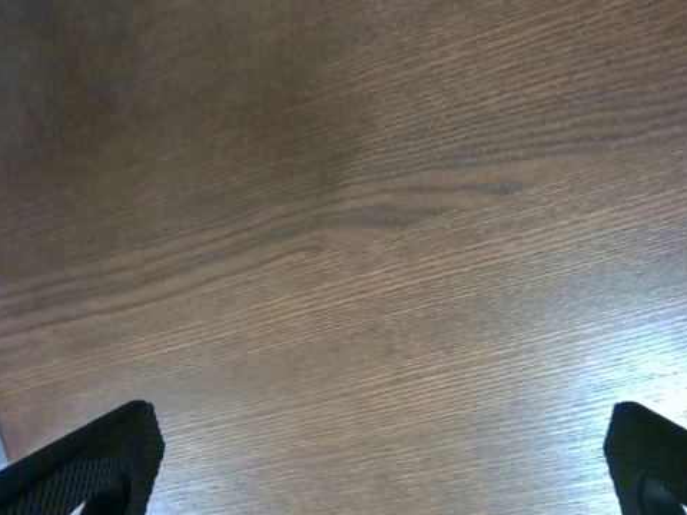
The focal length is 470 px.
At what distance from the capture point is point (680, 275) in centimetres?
19.8

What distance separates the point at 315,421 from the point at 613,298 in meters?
0.16

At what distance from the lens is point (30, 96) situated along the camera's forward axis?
10.04 inches

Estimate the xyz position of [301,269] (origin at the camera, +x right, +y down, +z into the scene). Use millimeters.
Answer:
(-20, 6, 235)

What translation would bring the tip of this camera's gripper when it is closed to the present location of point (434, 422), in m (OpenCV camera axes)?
(0.038, 0.048, 0.134)

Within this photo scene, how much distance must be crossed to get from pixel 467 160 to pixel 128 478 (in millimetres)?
180

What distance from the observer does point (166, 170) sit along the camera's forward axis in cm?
24.4

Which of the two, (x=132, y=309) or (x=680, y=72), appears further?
(x=132, y=309)

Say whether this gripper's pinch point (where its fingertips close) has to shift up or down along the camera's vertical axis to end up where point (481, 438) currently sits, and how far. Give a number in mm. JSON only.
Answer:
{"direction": "down", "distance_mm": 55}

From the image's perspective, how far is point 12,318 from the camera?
27.1 centimetres

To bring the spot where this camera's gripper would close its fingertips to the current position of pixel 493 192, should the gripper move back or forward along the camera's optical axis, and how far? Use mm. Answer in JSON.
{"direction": "forward", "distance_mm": 117}

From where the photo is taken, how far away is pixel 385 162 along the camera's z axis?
0.22 meters

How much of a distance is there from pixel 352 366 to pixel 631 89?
183 mm

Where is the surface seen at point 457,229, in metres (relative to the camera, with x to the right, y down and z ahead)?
(0.054, -0.013, 0.217)

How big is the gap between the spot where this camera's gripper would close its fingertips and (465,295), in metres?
0.14

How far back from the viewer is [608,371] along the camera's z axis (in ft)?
0.69

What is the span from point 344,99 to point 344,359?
0.419ft

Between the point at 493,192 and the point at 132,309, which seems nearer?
the point at 493,192

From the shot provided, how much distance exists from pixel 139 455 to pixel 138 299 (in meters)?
0.18

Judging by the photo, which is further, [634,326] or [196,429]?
[196,429]

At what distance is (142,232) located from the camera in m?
0.25

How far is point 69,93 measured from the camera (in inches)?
9.86

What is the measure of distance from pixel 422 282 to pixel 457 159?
0.06 m

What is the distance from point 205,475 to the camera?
257 mm

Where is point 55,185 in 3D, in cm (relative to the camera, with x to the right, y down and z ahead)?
(-15.2, -3.8, 25.8)
